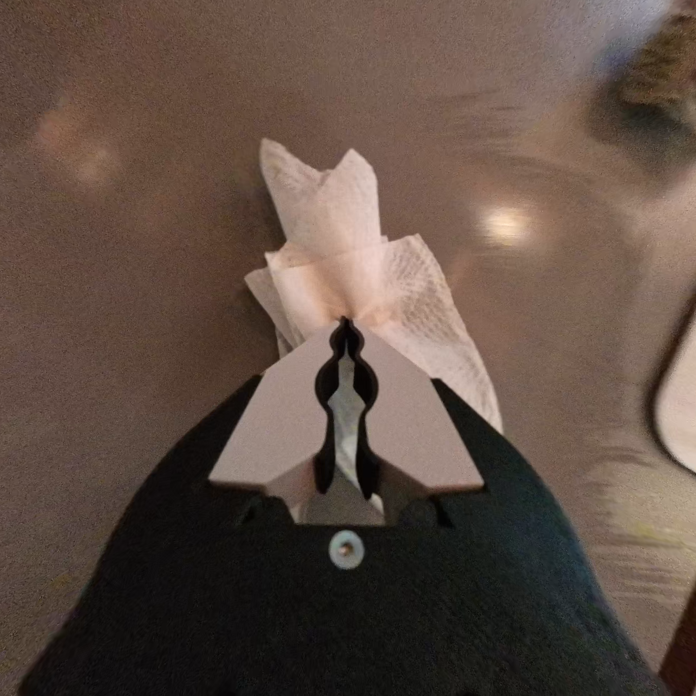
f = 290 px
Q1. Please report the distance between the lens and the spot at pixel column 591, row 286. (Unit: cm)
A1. The camera is 16.7 cm from the spot at pixel column 591, row 286.

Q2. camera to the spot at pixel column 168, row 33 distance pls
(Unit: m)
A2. About 0.167 m from the camera.

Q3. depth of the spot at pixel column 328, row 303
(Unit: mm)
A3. 147 mm or so.

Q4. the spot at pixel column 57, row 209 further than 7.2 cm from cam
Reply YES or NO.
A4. YES

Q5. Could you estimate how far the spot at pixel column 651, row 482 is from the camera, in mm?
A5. It's 157 mm away.

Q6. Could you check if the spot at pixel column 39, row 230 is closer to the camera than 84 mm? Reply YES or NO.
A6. NO

